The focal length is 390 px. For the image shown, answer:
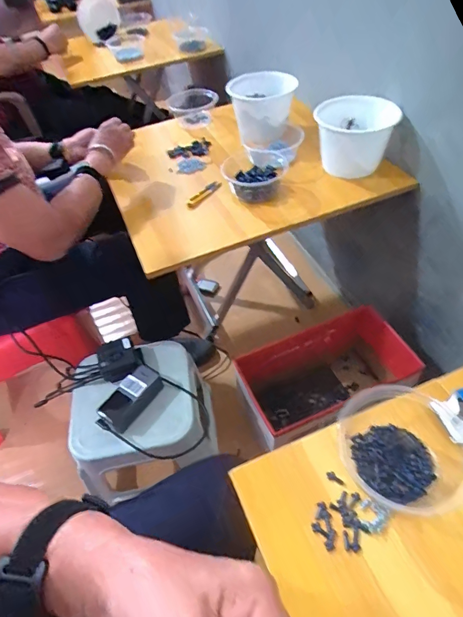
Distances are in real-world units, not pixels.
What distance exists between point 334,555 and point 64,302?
2.489ft

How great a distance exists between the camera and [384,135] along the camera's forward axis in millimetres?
793

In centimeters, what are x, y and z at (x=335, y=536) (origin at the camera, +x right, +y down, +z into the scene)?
(11.0, 24.1, 41.6)

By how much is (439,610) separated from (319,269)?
38.31 inches

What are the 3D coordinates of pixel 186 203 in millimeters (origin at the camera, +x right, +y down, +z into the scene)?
(-98, -231, 864)

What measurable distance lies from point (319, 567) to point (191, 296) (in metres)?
1.10

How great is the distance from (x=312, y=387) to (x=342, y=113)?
672mm

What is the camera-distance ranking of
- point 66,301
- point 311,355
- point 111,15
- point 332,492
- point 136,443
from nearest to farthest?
point 332,492, point 136,443, point 66,301, point 311,355, point 111,15

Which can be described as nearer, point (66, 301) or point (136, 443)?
point (136, 443)

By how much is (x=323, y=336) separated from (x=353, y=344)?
0.281 feet

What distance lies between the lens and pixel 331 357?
103.3cm

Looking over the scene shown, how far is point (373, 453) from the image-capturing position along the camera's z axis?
458 mm

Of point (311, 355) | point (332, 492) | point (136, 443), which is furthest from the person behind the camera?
point (311, 355)

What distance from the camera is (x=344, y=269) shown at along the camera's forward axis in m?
1.23

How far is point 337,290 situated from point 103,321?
2.634ft

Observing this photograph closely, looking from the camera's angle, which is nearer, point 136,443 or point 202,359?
point 136,443

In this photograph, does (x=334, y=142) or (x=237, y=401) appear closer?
(x=334, y=142)

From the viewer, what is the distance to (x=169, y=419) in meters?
0.81

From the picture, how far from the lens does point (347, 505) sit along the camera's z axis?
434 millimetres

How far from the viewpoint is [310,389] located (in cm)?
106.5

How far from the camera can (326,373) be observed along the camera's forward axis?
3.453 feet

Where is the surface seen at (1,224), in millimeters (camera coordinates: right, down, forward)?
(-446, -163, 764)

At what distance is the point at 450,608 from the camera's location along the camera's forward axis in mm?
367
